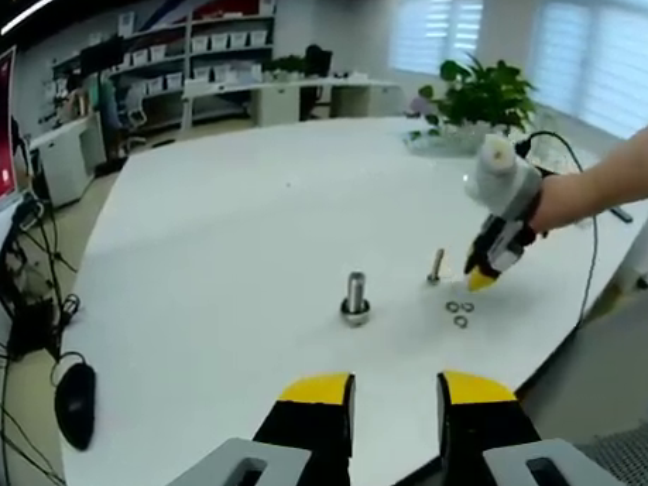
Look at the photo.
Depth comparison between the larger stud seen at x=355, y=297 and the spot at x=390, y=256: which is farther? Tell me briefly.
The spot at x=390, y=256, by depth.
Compute the depth of the smaller stud seen at x=435, y=267 in camera coordinates. Answer in a sentence.
The smaller stud seen at x=435, y=267 sits about 39.0 cm away.
Camera-to-potted plant seen at x=479, y=95 range? Tell me briefly.
About 77.3 cm.
I need to know: is the spot at x=165, y=370 nearer the camera than the spot at x=342, y=225 is? Answer yes or no.
Yes
Tell me how far it is between the smaller stud seen at x=435, y=267 and the potted plant seen at x=479, y=95. Answer in a sentence.
That's roughly 71.4 cm.
What depth would a depth sensor at the camera report for the spot at x=499, y=167? Tell me briefly.
24.0 cm or so.
